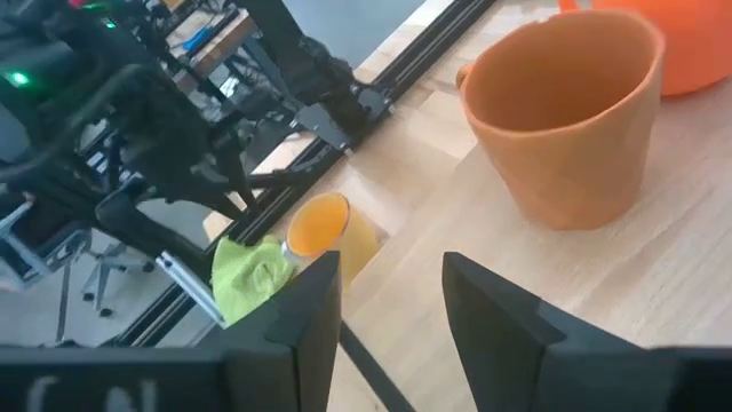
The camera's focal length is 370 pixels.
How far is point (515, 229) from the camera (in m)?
0.247
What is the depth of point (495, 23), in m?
0.643
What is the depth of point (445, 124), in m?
0.565
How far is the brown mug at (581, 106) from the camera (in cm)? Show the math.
Actual span ≈ 11.5 cm
Endpoints: (531, 23), (636, 197)
Span in pixels = √((636 − 531)² + (197 − 23)²) = 203 px
Distance from the camera = focal length × actual span ÷ span in pixels = 370 × 11.5 ÷ 203 = 21.0 cm
